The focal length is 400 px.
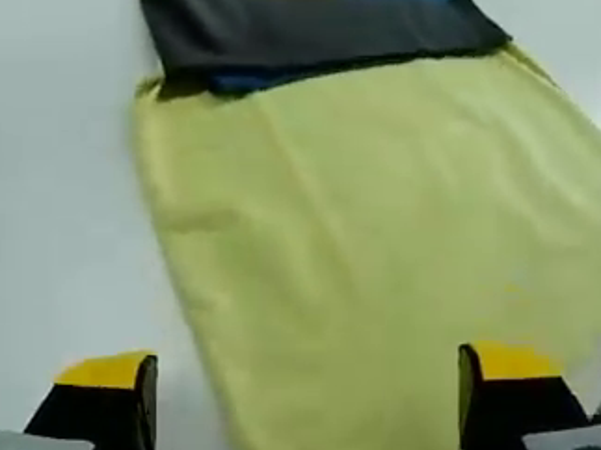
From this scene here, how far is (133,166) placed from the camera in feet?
0.612

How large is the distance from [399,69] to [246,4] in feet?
0.438

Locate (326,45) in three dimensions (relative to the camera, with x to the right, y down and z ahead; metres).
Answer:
(0.018, -0.126, 0.258)

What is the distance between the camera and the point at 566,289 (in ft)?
0.612

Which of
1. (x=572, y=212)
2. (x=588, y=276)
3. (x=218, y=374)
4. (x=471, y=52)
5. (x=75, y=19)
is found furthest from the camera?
(x=471, y=52)

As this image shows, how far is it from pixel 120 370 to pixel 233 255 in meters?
0.086

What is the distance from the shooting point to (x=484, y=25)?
313 millimetres

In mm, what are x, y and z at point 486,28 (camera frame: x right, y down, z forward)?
(177, -180, 309)

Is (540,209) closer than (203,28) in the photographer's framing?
Yes

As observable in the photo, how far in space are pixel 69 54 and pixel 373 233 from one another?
234 millimetres

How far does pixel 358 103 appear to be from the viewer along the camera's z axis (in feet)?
0.774

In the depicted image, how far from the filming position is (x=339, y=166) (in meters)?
0.206

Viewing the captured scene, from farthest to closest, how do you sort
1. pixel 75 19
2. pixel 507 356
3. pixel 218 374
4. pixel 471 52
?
1. pixel 471 52
2. pixel 75 19
3. pixel 218 374
4. pixel 507 356

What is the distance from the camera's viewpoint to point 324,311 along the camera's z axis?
0.536 feet

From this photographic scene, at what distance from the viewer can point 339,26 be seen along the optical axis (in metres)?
0.278

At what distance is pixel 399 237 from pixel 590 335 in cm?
13.0

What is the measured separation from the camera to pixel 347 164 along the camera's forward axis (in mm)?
207

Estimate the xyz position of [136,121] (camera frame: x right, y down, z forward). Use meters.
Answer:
(-0.091, -0.055, 0.201)

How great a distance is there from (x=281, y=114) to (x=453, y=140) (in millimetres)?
109

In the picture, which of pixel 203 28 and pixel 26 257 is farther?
pixel 203 28

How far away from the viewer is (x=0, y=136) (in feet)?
0.590

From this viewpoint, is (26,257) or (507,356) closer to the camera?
(507,356)

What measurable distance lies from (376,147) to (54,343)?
19.1 centimetres
